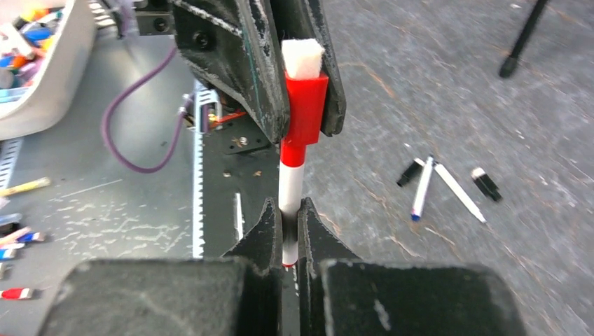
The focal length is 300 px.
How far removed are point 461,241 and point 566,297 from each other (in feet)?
0.321

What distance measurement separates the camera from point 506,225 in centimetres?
32.2

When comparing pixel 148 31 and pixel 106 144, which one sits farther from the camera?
pixel 106 144

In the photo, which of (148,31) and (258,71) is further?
(148,31)

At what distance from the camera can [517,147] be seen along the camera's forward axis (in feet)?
1.166

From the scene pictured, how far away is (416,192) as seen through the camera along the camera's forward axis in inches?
14.05

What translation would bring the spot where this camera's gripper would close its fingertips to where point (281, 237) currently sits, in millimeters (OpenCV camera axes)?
(-3, 5, -55)

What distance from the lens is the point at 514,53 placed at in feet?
1.230

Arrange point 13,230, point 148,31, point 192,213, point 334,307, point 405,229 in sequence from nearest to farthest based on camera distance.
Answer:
point 334,307, point 148,31, point 405,229, point 192,213, point 13,230

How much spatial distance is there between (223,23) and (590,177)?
41.2 centimetres

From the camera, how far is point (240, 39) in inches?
4.20

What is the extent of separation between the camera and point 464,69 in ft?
1.365

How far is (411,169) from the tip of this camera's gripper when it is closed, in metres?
0.252

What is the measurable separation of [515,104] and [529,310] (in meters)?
0.241

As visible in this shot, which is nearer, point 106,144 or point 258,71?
point 258,71

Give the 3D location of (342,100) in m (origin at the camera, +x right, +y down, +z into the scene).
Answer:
(0.014, -0.021, 0.091)

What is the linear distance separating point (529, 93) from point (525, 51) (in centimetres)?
7.1

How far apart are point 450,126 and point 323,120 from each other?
34.8cm

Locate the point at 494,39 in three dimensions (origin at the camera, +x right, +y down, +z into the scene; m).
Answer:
(0.283, -0.185, 0.428)

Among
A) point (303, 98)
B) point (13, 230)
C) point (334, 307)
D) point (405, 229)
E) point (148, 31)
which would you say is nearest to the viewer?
point (334, 307)

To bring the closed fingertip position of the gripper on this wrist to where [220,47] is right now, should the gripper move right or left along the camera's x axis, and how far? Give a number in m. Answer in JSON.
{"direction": "left", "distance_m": 0.030}

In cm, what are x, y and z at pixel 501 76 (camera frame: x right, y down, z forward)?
(27.3, -12.2, 39.7)

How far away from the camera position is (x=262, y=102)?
9.3 cm

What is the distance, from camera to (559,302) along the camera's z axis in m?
0.285

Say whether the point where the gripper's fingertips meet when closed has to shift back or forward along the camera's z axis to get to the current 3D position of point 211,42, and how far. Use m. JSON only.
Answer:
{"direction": "back", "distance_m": 0.021}

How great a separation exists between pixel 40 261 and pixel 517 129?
653mm

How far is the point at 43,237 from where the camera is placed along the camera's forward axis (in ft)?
1.418
